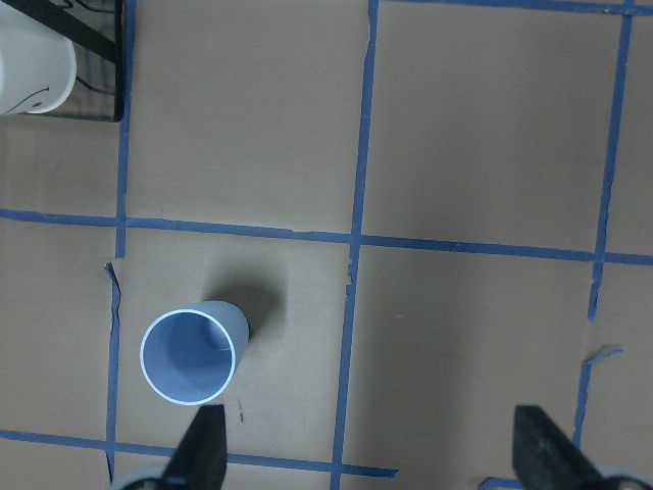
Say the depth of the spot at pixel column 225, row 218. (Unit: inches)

18.9

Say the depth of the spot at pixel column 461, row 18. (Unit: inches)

17.9

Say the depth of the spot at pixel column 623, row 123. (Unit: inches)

18.0

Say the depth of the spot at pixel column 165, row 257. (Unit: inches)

19.1

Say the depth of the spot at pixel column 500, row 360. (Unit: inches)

18.8

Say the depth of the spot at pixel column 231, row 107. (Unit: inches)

18.5

